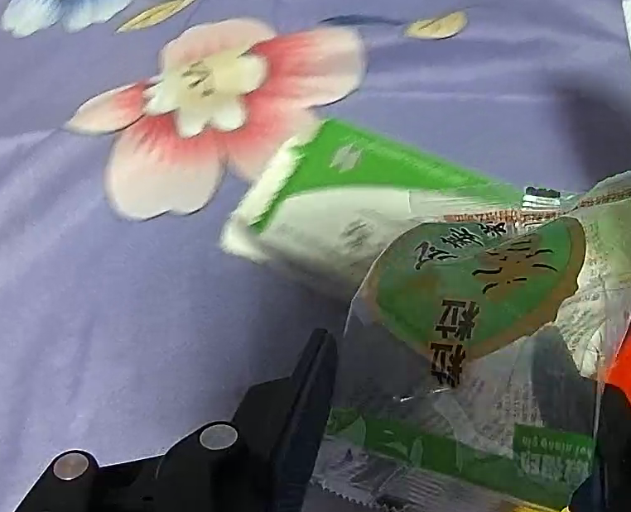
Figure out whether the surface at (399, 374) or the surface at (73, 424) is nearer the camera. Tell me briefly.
I'd say the surface at (399, 374).
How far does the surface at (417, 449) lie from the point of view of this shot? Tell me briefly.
Roughly 8.9 cm.
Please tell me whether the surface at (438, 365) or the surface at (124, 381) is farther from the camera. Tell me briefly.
The surface at (124, 381), I'd say.
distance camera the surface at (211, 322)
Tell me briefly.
About 21.0 cm.
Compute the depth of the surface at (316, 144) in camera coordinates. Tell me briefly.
It's about 21.5 cm away.
